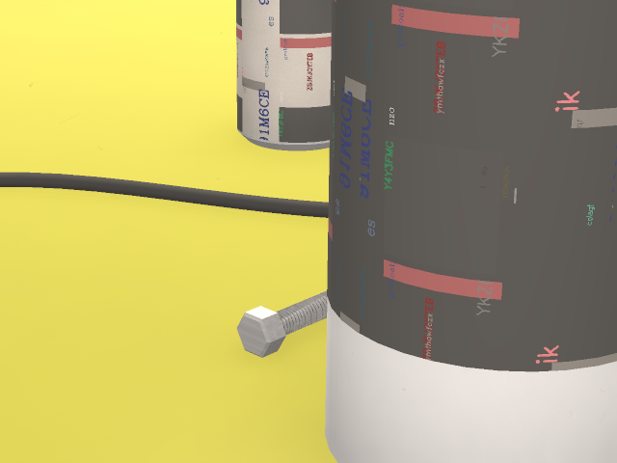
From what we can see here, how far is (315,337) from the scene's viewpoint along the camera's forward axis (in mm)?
418

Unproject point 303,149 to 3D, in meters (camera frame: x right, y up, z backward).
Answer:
(-0.002, 0.036, -0.596)

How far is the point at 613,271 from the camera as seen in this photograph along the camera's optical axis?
0.996 feet

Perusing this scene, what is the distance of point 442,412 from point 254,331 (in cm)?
10.0

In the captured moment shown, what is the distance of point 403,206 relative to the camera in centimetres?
30.5

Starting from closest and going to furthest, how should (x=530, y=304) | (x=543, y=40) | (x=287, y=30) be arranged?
(x=543, y=40), (x=530, y=304), (x=287, y=30)

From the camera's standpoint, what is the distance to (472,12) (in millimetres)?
282

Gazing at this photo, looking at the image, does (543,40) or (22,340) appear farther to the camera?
(22,340)

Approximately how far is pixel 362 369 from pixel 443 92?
0.075 metres

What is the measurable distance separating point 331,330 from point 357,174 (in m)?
0.047

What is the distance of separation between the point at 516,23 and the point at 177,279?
0.208 m

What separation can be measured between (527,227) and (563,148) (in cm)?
1.9

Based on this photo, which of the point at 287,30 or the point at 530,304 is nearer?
the point at 530,304

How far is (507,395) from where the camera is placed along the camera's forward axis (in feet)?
1.017

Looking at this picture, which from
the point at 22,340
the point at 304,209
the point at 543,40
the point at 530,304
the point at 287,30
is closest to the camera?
the point at 543,40

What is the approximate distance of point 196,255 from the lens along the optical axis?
18.92 inches

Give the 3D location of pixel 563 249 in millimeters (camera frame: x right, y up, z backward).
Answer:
(55, -4, -298)

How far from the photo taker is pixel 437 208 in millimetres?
300

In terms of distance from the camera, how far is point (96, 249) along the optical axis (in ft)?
1.591

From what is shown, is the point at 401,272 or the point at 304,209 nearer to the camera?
the point at 401,272

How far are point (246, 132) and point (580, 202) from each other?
12.65 inches

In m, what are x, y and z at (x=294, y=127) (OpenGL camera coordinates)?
(-0.006, 0.045, -0.589)

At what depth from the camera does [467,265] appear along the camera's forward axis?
30.1 centimetres
